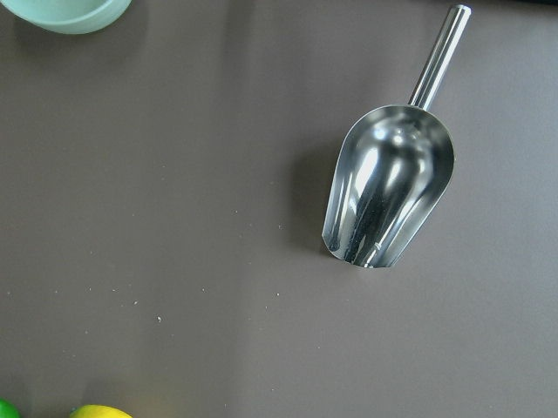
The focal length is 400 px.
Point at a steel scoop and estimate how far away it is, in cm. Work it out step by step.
Position in the image: (387, 188)
Edge pixels: (361, 266), (443, 21)
Span in pixels = √((443 − 361)² + (266 − 21)²) = 258 px
True span ≈ 25.2 cm
Distance from the camera = focal length × true span ÷ span in pixels = 400 × 25.2 ÷ 258 = 39.1 cm
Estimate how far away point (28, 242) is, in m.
0.386
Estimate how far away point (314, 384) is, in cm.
37.0
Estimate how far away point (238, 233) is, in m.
0.382
